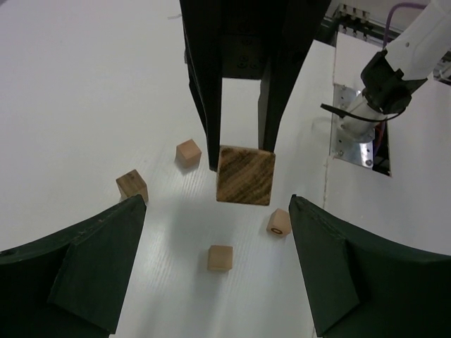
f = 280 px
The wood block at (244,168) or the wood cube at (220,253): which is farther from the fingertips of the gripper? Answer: The wood cube
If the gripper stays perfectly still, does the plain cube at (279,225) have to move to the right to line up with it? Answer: Nope
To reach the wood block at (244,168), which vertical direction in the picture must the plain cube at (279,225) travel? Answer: Up
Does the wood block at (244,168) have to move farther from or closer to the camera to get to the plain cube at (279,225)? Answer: Farther
